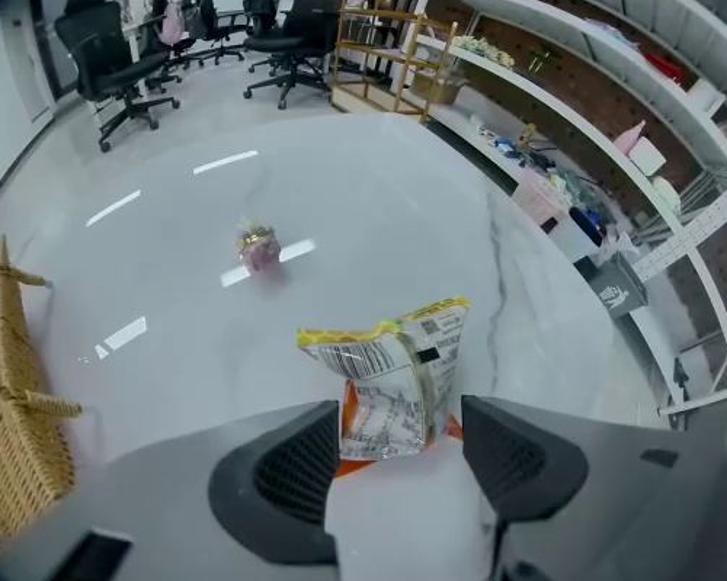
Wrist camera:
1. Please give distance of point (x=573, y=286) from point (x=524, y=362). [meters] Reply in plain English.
Straight-line distance, point (x=573, y=286) to point (x=524, y=362): 0.154 meters.
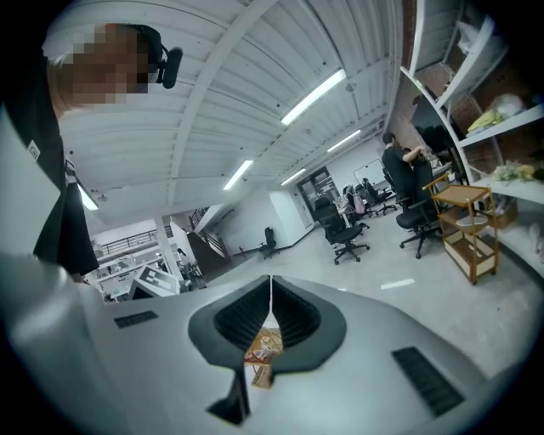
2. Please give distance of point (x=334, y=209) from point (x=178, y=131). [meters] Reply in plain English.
Straight-line distance, point (x=334, y=209) to point (x=178, y=131): 2.992 meters.
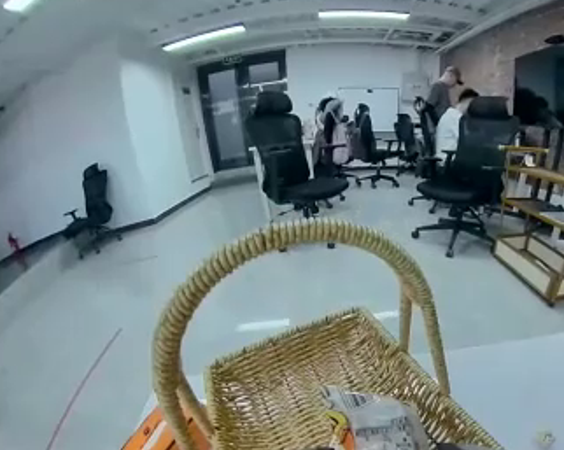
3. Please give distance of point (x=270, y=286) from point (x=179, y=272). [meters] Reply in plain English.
Straight-line distance, point (x=270, y=286) to point (x=179, y=272): 0.939 meters.
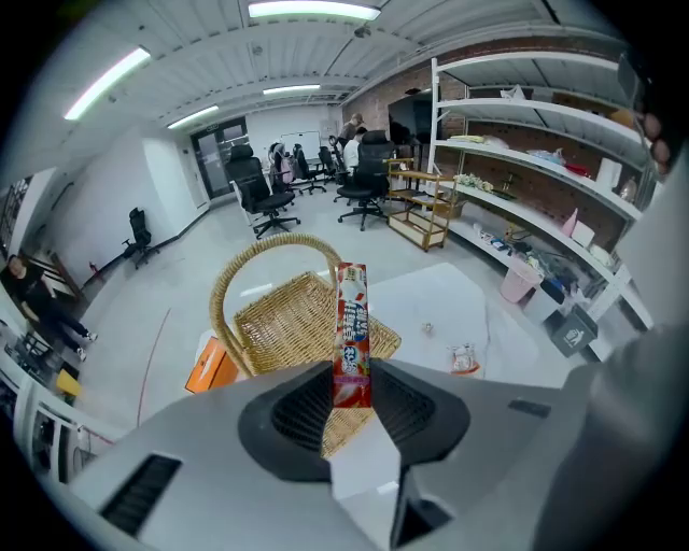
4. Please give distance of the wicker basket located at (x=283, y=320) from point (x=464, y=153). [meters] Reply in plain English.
Straight-line distance, the wicker basket located at (x=283, y=320) to point (x=464, y=153): 2.660 meters.
